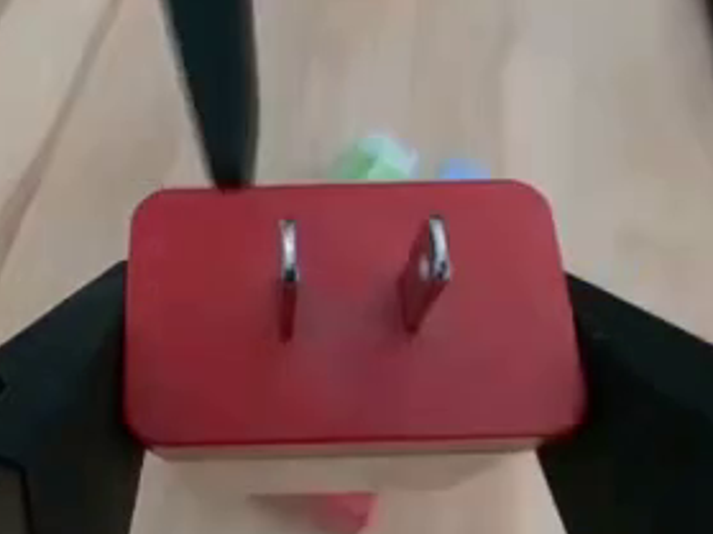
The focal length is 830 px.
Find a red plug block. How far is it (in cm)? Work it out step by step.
Pixel: (356, 356)
Opposite edges: (127, 343), (574, 332)
Apparent size = sqrt((574 - 127)^2 + (343 - 332)^2) = 447 px
True size ≈ 4.2 cm
Depth = focal length * true size / apparent size = 830 * 4.2 / 447 = 7.8 cm
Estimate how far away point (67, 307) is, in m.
0.09
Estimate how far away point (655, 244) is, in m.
0.33
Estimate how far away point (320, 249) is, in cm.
8.0
